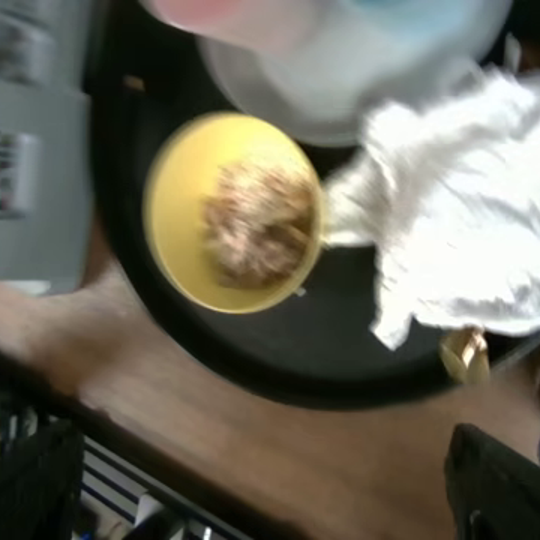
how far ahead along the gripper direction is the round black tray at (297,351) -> In the gripper's forward direction, the gap from the tips to the round black tray at (297,351) measures 21.3 centimetres.
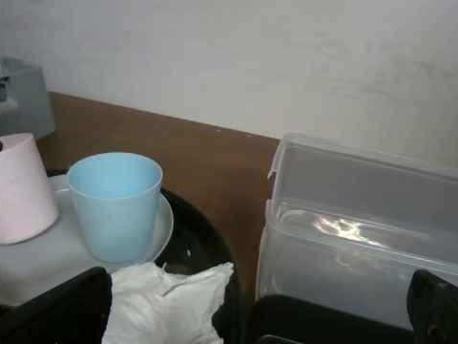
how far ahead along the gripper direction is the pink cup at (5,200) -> In the gripper's forward direction, the gap from the tips to the pink cup at (5,200) measures 13.9 centimetres.
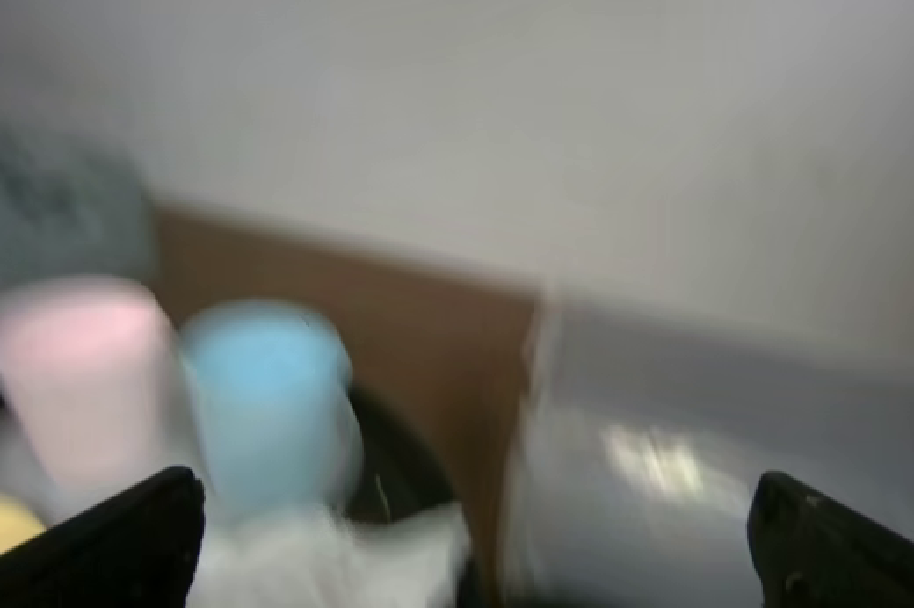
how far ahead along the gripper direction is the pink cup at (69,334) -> In the gripper's forward direction, the gap from the tips to the pink cup at (69,334) measures 19.2 centimetres.
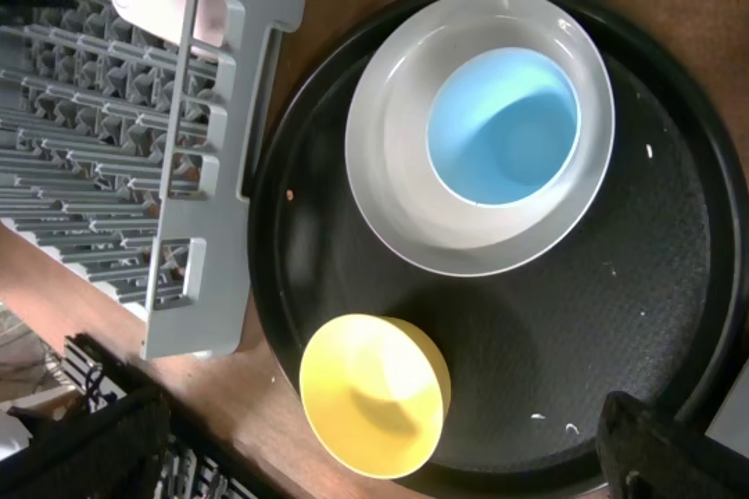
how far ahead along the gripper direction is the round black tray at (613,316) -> In the gripper's forward direction, the gap from the tips to the round black tray at (613,316) measures 16.7 centimetres.
